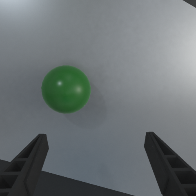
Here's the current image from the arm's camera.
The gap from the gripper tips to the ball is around 0.061 m.
